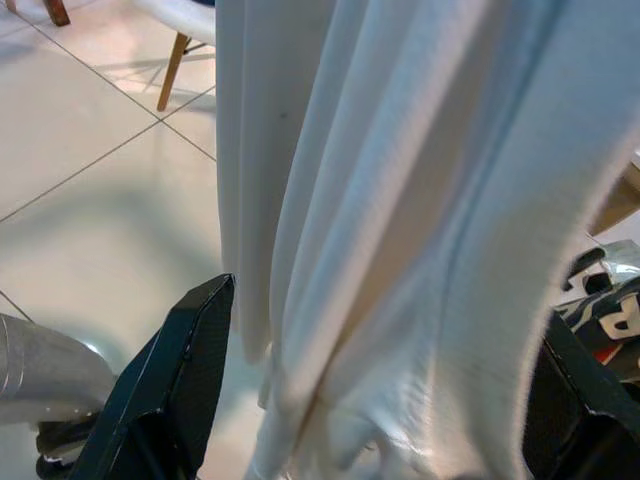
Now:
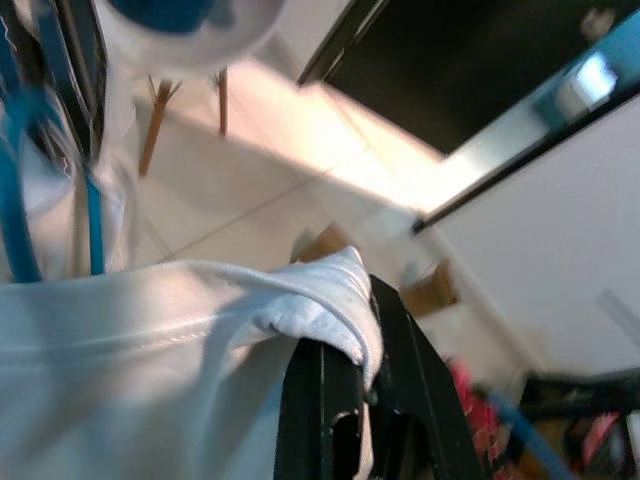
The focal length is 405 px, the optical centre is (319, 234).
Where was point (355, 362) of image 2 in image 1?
moved
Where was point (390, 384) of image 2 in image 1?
on the gripper
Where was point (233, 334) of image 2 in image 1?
moved
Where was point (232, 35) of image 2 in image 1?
out of view
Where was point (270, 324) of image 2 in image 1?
moved
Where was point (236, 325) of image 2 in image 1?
moved
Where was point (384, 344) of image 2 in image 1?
on the gripper
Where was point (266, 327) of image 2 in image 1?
moved
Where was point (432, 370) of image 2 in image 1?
on the gripper
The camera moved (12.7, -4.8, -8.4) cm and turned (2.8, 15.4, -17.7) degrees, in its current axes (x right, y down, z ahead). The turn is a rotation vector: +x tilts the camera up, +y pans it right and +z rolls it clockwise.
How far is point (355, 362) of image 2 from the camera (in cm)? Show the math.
Match in image 1: it moved, so can't triangulate
Depth: about 7.1 cm
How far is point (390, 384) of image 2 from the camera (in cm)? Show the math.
Match in image 1: it moves with the camera, so can't triangulate
Depth: about 6.9 cm
